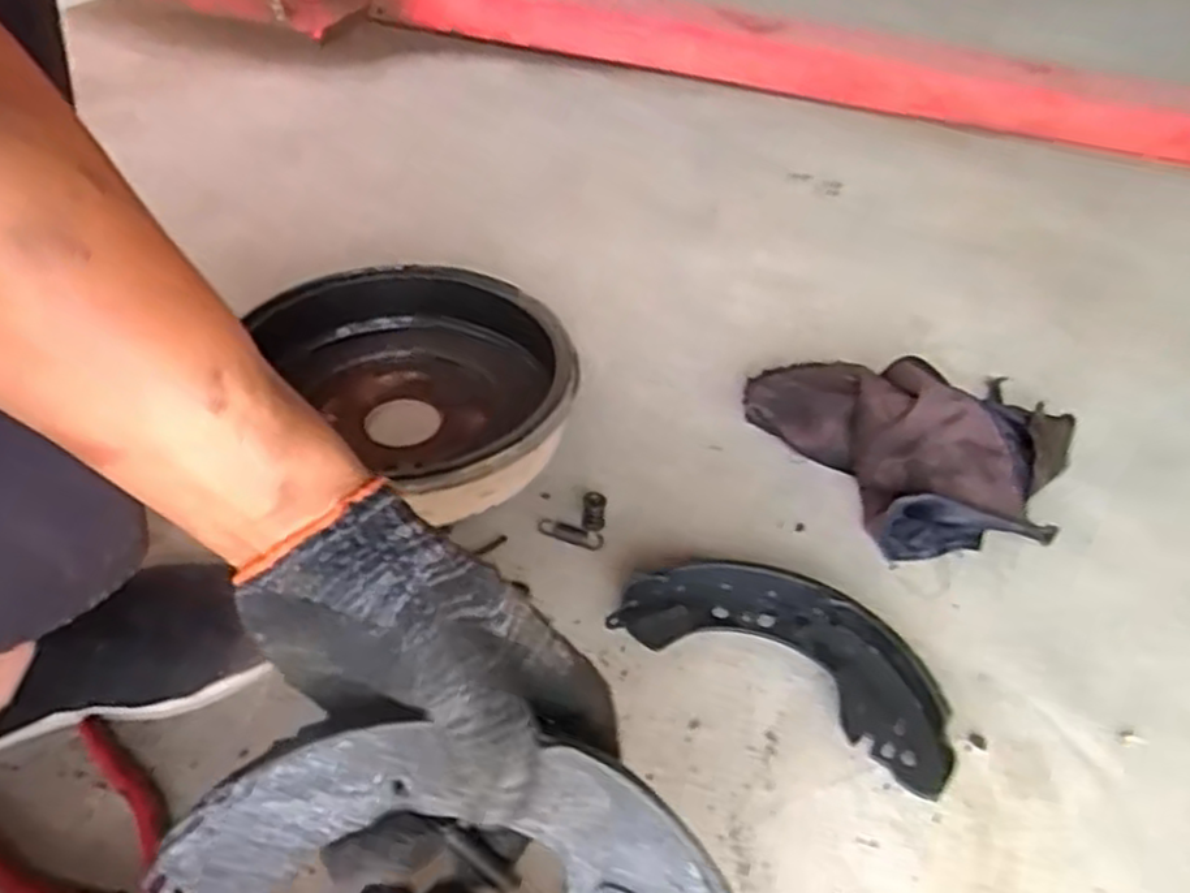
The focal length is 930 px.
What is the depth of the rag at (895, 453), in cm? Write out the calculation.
Edges: (775, 437), (1073, 416)
Actual span parallel to the image plane ≈ 22.4 cm
Apparent span = sqrt((1073 - 775)^2 + (437 - 416)^2) = 299 px
Distance = focal length * actual span / apparent span = 930 * 22.4 / 299 = 69.7 cm
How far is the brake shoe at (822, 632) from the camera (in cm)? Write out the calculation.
Edges: (627, 582), (953, 759)
Actual span parallel to the image plane ≈ 22.8 cm
Apparent span = sqrt((953 - 627)^2 + (759 - 582)^2) = 371 px
Distance = focal length * actual span / apparent span = 930 * 22.8 / 371 = 57.2 cm
